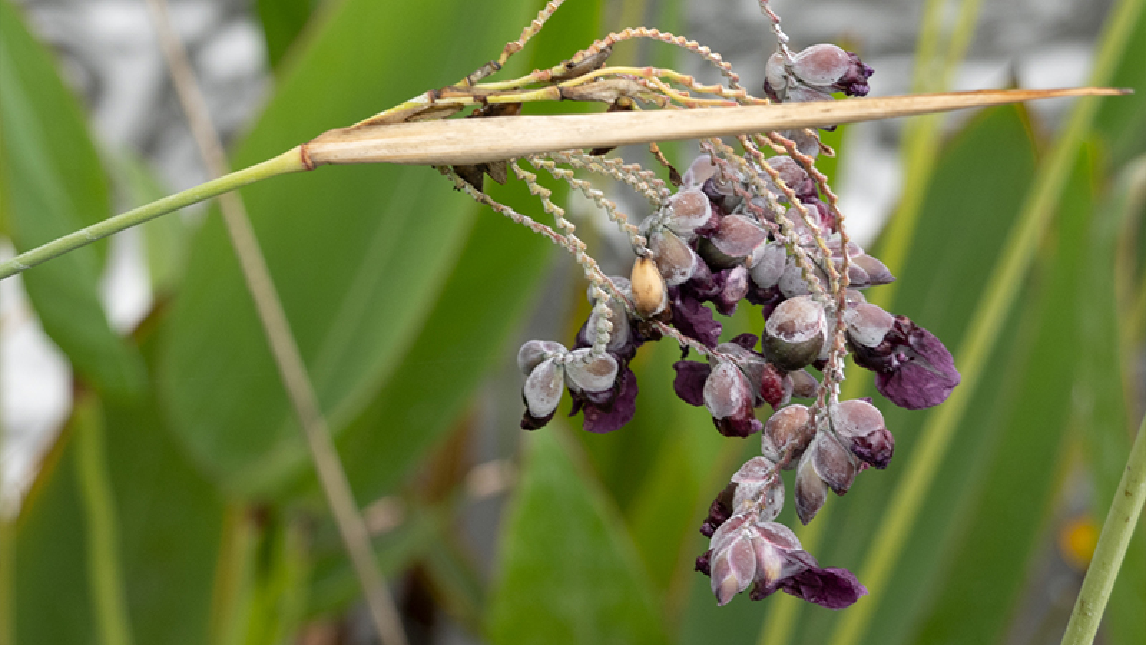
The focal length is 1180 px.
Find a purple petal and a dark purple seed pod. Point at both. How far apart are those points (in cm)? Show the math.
Purple petal: at (825, 586), depth ≈ 15.6 cm
Dark purple seed pod: at (808, 488), depth ≈ 15.8 cm
Difference in the image plane ≈ 1.3 cm
Depth difference = 15.8 - 15.6 = 0.2 cm
Total distance = √(difference in the image plane² + depth difference²) = √(1.3² + 0.2²) = 1.3 cm
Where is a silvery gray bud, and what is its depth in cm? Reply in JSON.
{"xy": [732, 559], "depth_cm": 15.1}
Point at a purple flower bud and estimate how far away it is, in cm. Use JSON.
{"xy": [910, 366], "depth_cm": 16.6}
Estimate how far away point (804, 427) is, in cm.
16.2
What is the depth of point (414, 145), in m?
0.144
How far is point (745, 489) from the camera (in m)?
0.159
